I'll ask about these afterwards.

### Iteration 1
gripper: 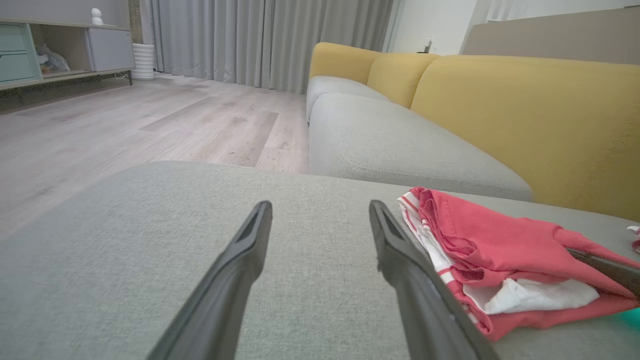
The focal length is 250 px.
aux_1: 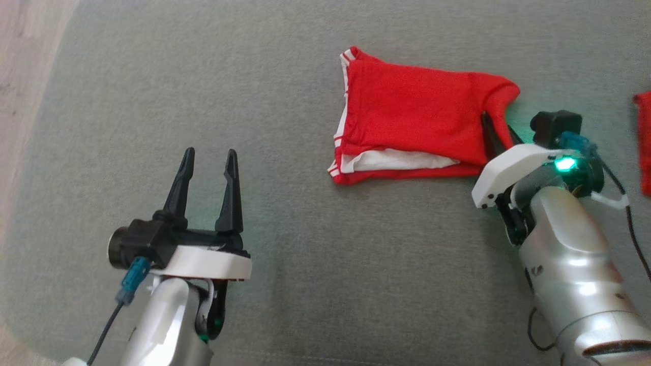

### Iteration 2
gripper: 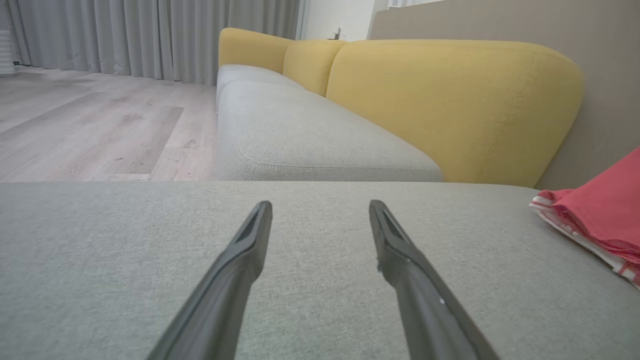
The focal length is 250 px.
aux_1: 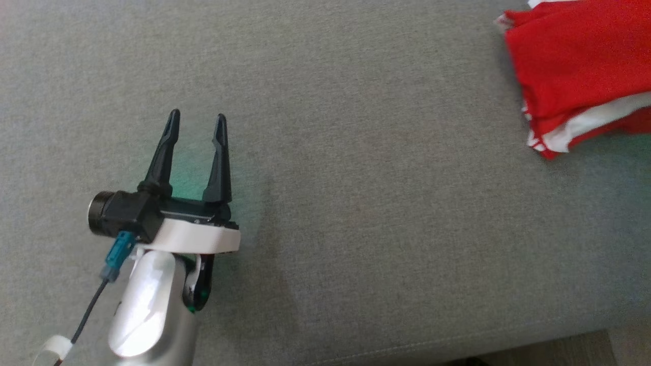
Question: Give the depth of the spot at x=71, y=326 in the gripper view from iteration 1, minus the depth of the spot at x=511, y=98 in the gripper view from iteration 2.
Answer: -0.414 m

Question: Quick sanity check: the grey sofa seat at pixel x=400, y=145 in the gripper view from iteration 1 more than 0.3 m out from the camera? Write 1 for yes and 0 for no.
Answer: 1

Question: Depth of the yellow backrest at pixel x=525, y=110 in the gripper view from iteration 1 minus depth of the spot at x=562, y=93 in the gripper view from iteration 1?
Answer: ~0.102 m

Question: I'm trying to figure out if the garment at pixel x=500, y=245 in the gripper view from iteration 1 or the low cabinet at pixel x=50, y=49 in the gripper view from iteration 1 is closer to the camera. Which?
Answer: the garment

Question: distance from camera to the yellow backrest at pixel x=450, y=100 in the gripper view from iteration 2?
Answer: ~0.689 m

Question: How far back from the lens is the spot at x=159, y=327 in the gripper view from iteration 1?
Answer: ~0.150 m

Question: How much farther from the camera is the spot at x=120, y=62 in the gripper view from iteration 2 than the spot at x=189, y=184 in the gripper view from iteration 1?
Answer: 2.336 m

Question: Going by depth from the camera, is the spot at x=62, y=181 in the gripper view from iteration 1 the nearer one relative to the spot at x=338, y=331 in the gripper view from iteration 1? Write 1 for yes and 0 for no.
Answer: 0

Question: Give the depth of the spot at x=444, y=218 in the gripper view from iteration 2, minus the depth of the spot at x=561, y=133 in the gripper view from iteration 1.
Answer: -0.332 m

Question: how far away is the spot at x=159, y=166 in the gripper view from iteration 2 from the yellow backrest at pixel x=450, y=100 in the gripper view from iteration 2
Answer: ~1.122 m

